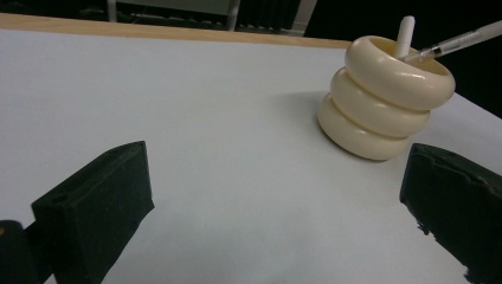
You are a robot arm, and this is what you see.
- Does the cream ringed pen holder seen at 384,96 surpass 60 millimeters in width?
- yes
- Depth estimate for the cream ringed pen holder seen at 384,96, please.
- About 8.9 inches from the camera.
